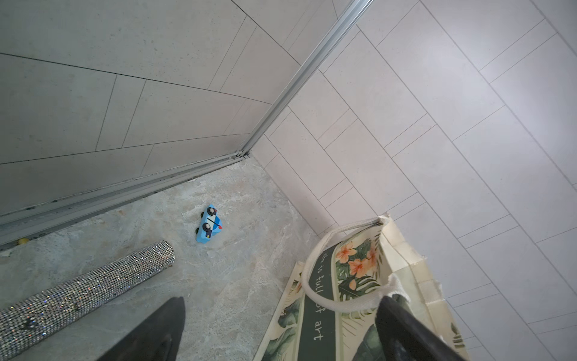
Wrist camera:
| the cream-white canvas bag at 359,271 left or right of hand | right |
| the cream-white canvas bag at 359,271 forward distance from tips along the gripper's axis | 15.1 centimetres |
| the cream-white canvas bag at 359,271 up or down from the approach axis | down |
